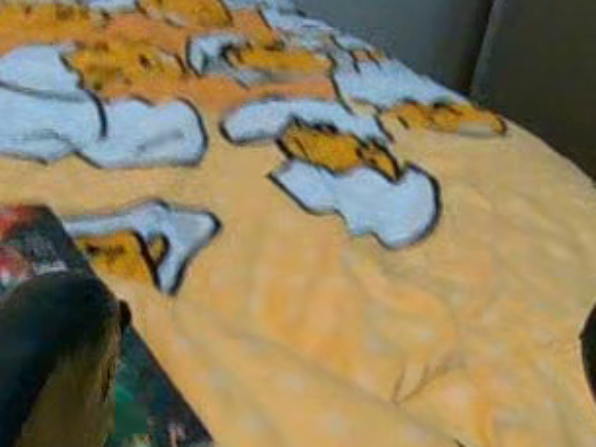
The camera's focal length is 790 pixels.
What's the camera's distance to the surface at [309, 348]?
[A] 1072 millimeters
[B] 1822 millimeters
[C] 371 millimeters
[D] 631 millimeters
C
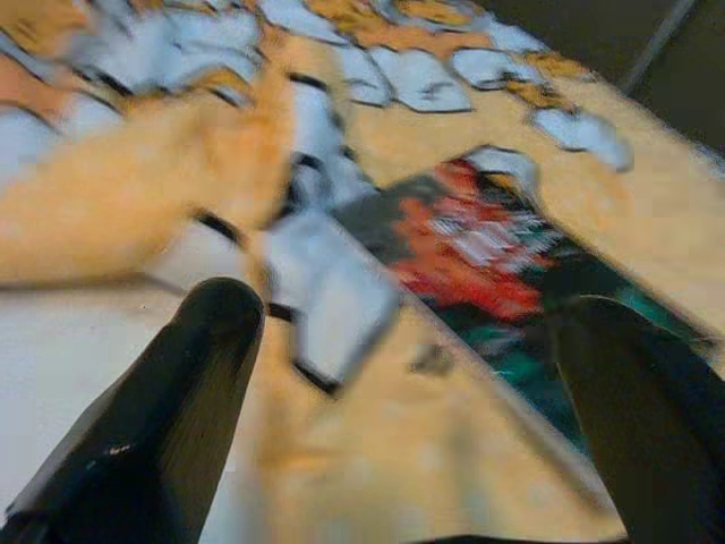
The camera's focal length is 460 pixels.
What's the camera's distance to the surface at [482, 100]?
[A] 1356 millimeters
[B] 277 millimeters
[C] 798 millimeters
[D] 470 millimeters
D
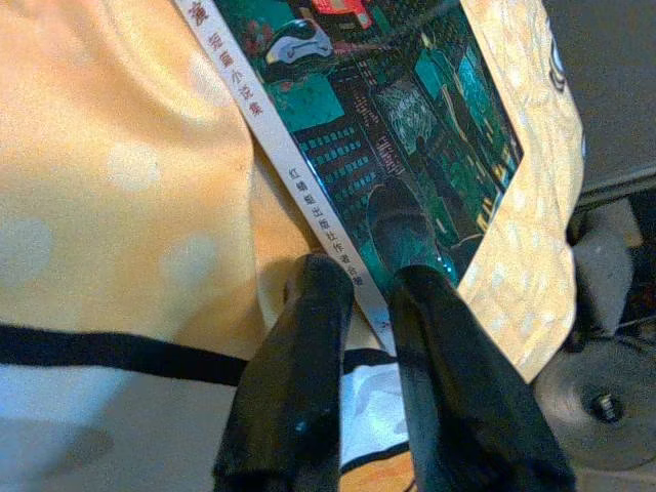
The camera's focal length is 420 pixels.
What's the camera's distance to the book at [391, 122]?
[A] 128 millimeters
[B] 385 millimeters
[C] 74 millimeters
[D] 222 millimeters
A
